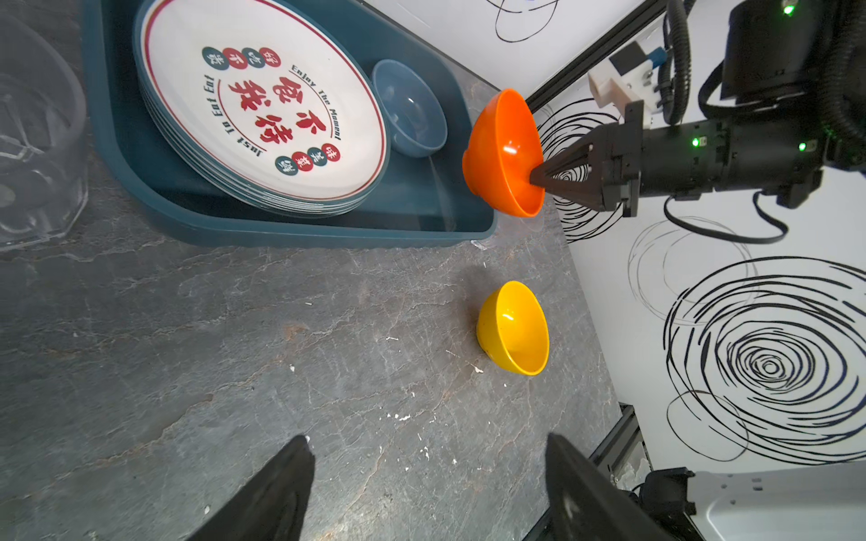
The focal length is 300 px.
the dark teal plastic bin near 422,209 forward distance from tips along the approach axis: 13.0 inches.
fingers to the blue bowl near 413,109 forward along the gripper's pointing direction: 16.0 inches.
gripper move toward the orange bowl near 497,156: Right: 2.5 inches / up: 2.2 inches / forward: 8.7 inches.
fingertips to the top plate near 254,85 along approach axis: 9.7 inches.
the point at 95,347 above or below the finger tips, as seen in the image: Above.
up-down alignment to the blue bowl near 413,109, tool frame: Up: 3.6 inches.
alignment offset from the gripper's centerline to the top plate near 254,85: Left: 5.9 inches / up: 4.2 inches.
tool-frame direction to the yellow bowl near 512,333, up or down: Down.
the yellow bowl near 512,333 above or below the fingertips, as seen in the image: Above.
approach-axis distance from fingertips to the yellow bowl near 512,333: 11.1 inches.
